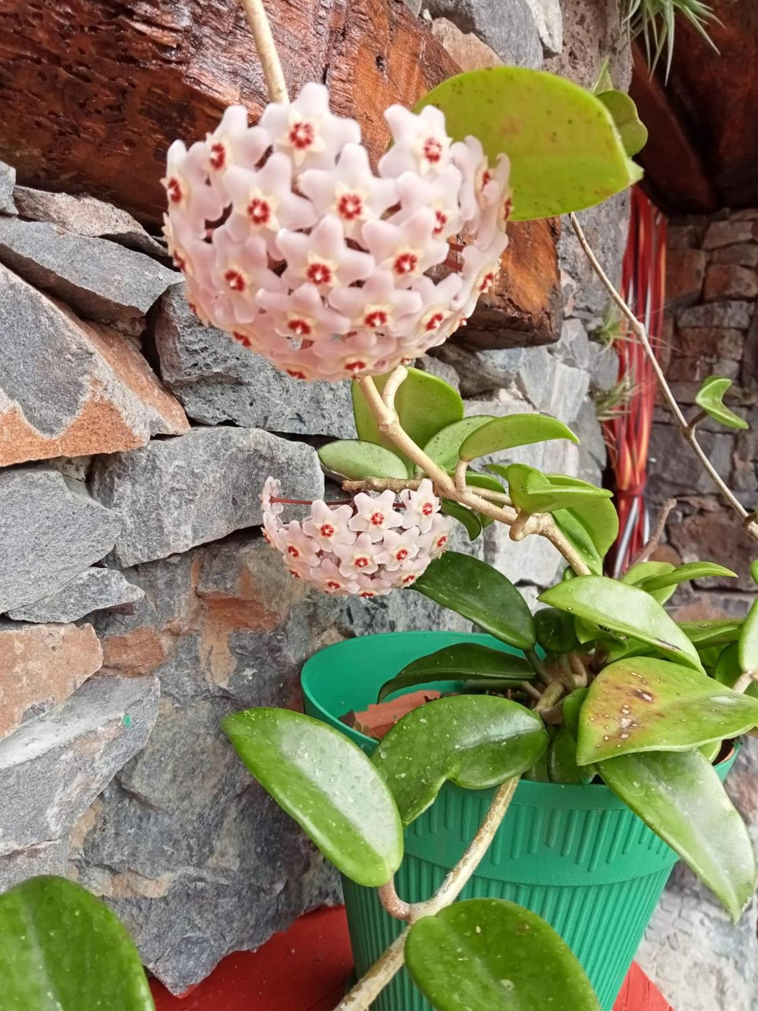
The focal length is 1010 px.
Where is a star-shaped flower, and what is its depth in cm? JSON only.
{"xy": [309, 128], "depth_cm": 20.3}
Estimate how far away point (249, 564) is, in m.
0.36
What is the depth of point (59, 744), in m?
0.29
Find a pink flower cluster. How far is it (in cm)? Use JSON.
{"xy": [332, 235], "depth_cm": 20.4}
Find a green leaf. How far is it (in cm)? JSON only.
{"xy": [539, 137], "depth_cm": 21.8}
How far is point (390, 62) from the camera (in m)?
0.36
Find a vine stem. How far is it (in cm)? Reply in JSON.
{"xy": [445, 480], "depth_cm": 30.3}
